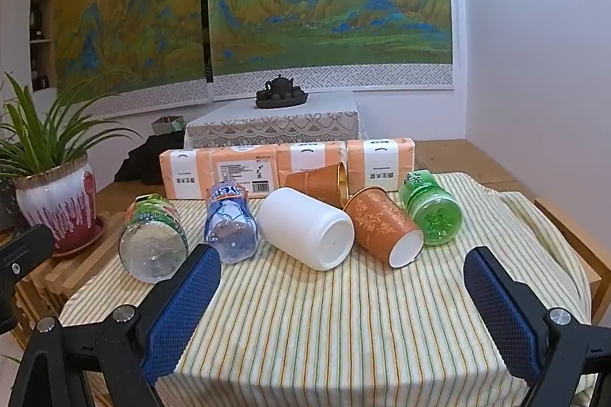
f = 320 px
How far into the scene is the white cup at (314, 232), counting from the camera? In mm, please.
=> approx. 313 millimetres
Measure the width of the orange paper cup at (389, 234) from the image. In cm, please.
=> approx. 6.0 centimetres
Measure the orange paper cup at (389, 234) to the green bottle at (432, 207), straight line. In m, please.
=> approx. 0.069 metres
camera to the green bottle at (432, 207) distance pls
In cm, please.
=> approx. 35.9 centimetres
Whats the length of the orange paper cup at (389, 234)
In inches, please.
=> approx. 4.1 inches
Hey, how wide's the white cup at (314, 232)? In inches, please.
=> approx. 2.7 inches
